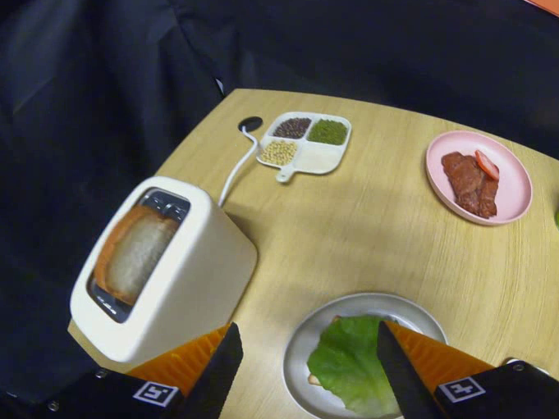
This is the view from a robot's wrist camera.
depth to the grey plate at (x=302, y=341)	282 mm
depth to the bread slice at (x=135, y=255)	215 mm
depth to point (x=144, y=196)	275 mm
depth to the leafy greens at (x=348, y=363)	247 mm
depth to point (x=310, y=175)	452 mm
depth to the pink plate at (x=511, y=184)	346 mm
